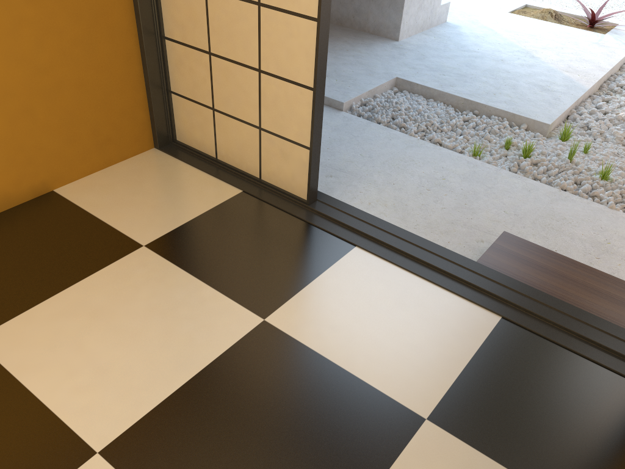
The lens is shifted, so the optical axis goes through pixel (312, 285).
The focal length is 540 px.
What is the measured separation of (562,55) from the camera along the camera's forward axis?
476 centimetres

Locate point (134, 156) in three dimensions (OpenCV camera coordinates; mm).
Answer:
(-922, -667, 2793)

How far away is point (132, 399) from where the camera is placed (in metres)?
1.65

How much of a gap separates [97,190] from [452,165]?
1.98m

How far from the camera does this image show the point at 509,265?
7.61 feet

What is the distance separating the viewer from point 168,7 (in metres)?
2.45

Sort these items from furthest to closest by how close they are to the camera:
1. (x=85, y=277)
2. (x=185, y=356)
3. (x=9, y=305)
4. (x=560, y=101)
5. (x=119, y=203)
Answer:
(x=560, y=101), (x=119, y=203), (x=85, y=277), (x=9, y=305), (x=185, y=356)

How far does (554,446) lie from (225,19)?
6.73 ft

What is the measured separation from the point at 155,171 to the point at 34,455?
1.59m

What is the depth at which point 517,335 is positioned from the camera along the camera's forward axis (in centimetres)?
196

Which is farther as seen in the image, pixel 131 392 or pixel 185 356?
pixel 185 356

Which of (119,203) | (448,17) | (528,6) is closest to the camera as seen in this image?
(119,203)

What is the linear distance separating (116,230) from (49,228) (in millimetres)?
280

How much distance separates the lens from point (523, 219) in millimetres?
2794

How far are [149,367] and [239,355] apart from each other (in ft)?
0.95

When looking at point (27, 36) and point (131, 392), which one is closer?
point (131, 392)

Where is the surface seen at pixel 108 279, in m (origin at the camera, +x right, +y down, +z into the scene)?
(-0.78, -0.02, 2.06)

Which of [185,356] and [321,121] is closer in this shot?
[185,356]

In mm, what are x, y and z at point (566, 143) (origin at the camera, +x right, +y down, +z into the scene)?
(1670, -932, 3548)

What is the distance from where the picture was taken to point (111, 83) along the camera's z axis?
8.23ft

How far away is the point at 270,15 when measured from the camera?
2.12m

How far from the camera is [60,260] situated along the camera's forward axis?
2.13m

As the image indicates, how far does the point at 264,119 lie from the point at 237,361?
1184 mm
